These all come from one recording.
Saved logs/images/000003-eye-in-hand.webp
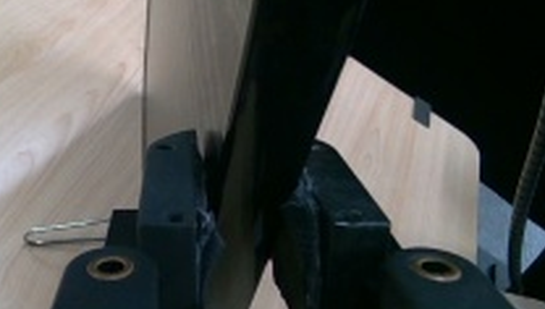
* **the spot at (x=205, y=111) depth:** 108 mm.
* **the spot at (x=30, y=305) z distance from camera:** 290 mm.
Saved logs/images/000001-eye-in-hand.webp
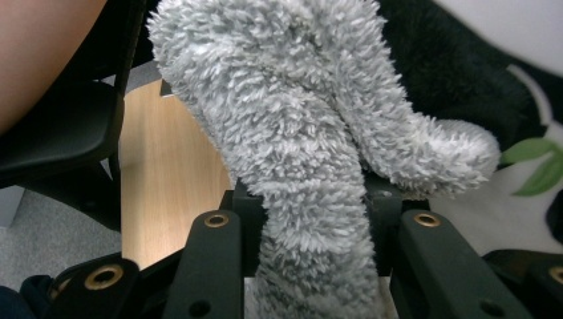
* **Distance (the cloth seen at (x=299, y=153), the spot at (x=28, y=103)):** 259 mm.
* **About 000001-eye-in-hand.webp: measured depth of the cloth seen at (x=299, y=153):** 78 mm.
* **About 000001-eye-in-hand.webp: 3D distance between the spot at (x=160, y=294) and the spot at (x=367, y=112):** 68 mm.
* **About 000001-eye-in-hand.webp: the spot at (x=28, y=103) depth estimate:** 229 mm.
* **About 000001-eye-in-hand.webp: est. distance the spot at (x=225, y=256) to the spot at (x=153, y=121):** 357 mm.
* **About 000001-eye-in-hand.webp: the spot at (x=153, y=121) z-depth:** 374 mm.
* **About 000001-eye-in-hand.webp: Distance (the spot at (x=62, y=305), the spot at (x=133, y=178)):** 321 mm.
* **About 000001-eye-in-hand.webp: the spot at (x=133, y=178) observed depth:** 341 mm.
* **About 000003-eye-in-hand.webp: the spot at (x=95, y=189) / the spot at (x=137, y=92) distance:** 110 mm.
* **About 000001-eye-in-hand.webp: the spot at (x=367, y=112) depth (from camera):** 79 mm.
